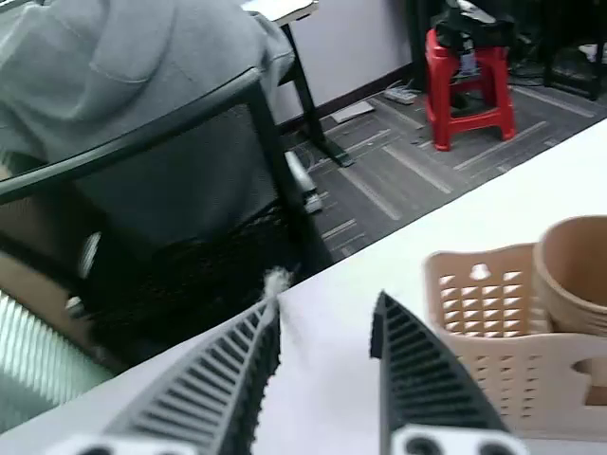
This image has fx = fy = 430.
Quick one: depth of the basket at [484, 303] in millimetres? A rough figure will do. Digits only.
339
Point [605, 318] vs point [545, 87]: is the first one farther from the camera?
Nope
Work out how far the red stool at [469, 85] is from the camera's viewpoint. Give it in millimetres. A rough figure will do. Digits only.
1856
